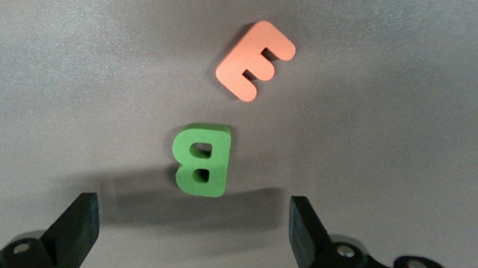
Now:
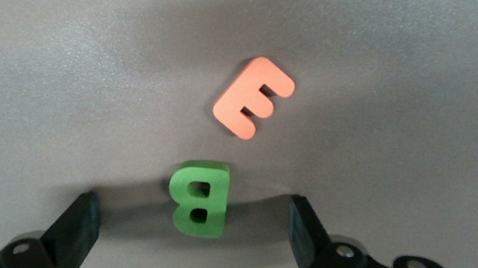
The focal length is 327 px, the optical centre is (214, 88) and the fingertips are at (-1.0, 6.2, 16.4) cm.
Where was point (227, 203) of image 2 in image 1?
[228, 165]
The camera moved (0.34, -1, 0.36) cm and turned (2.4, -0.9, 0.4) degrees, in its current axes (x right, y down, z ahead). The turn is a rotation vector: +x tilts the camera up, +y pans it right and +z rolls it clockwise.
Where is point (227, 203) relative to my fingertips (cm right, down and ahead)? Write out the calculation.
In image 1: (228, 165)
Lens distortion: small
Without the rotation = (228, 165) rotated by (-2.4, 0.9, -0.4) degrees = (234, 180)
Disparity in y = 180 - 203 = -23 px
Pixels from centre = 180 - 88 = 92 px
Depth = (focal length * move down - pixels from centre * move ahead) / disparity = (327 * (-1) - 92 * 0.36) / (-23) = (-327 - 33.12) / (-23) = -360.12 / (-23) = 15.7 cm
Right of the camera = (x - centre x) * depth / focal length = (227 - 214) * 15.7 / 327 = 0.6 cm
Down from the camera = (y - centre y) * depth / focal length = (203 - 88) * 15.7 / 327 = 5.5 cm
Offset = (right, down, depth) - fingertips = (0.6, 5.5, 15.7) - (-1.0, 6.2, 16.4) = (1.6, -0.7, -0.7) cm
Would the fingertips close on that exact spot? yes
